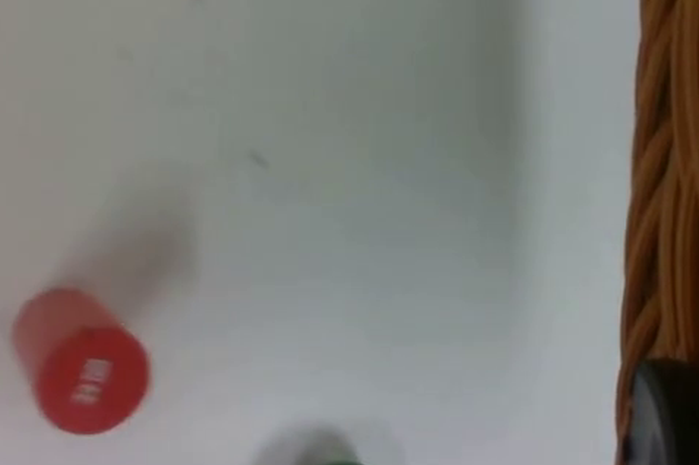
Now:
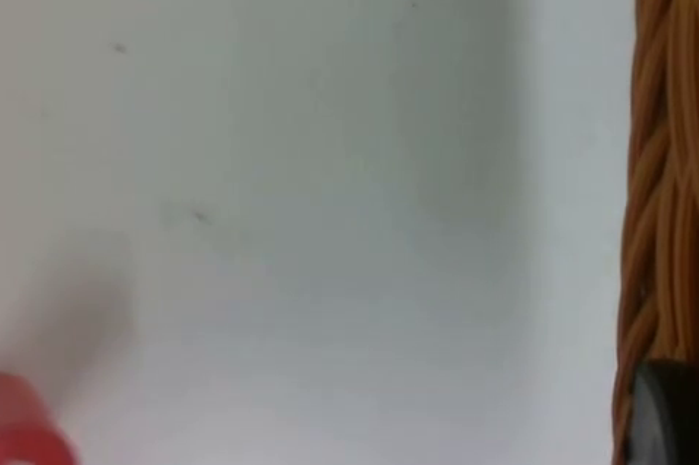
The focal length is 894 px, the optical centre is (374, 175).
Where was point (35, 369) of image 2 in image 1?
[102, 288]
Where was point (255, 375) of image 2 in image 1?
[301, 311]
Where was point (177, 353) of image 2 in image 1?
[232, 284]
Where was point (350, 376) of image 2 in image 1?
[388, 320]
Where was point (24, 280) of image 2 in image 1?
[96, 204]
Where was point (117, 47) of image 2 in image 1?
out of view
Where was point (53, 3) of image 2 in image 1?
out of view
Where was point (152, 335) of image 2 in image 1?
[210, 266]
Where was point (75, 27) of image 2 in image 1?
out of view
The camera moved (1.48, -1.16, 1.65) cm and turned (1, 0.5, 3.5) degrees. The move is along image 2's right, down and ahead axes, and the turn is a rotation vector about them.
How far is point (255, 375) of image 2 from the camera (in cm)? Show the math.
Same point in image 1: (301, 311)
Lens distortion: small
Without the rotation = (301, 311) rotated by (-1, -0.5, -3.5) degrees = (302, 332)
Disparity in x = 302 − 255 = 47 px
Pixels from centre = 302 − 374 = -72 px
Depth = (focal length × move right − pixels from centre × move ahead) ÷ disparity = (894 × 1.48 − (-72) × 1.65) ÷ 47 = (1323.12 − (-118.8)) ÷ 47 = 1441.92 ÷ 47 = 30.7 cm
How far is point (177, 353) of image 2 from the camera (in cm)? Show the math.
Same point in image 1: (232, 284)
Lens distortion: small
Without the rotation = (232, 284) rotated by (-1, -0.5, -3.5) degrees = (231, 309)
Disparity in x = 231 − 177 = 54 px
Pixels from centre = 231 − 374 = -143 px
Depth = (focal length × move right − pixels from centre × move ahead) ÷ disparity = (894 × 1.48 − (-143) × 1.65) ÷ 54 = (1323.12 − (-235.95)) ÷ 54 = 1559.07 ÷ 54 = 28.9 cm
